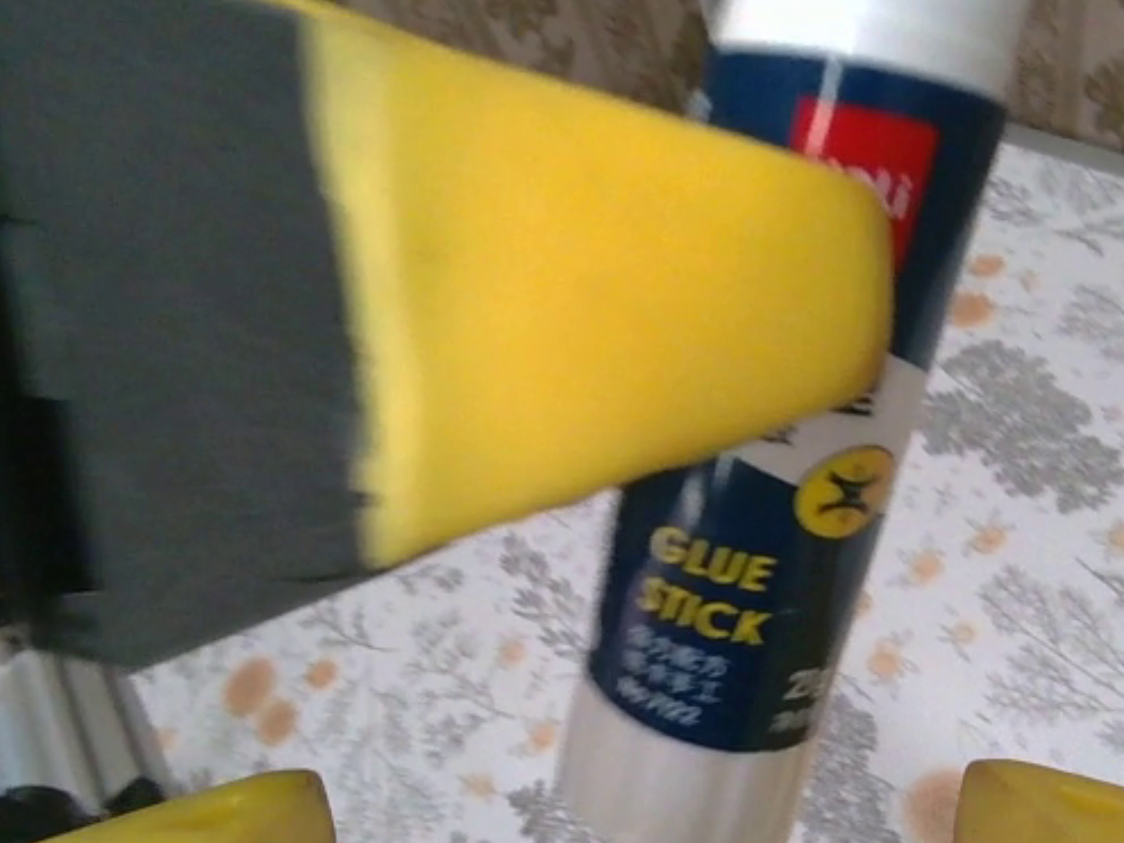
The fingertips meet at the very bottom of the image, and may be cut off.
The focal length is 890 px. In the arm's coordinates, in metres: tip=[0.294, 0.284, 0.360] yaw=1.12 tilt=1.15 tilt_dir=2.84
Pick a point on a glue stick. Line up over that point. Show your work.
Glue stick: at (866, 39)
Going straight down, the gripper lands at: (644, 810)
Offset right in the picture ≈ 0.036 m
Offset up in the picture ≈ 0.030 m
Picture right, in the arm's axes = (cos(yaw), sin(yaw)) = (cos(1.12), sin(1.12)) = (0.436, 0.900)
Picture up, in the arm's axes = (-sin(yaw), cos(yaw)) = (-0.900, 0.436)
Move = offset right · picture right + offset up · picture up = 0.036 · (0.436, 0.900) + 0.030 · (-0.900, 0.436) = (-0.011, 0.045) m
Target = tip + move = (0.294, 0.284) + (-0.011, 0.045) = (0.283, 0.329) m
Distance to move = √((-0.011)² + 0.045²) = 0.046 m
Lined up before the move (within 0.02 m)? 0.046 ≥ 0.02, so no
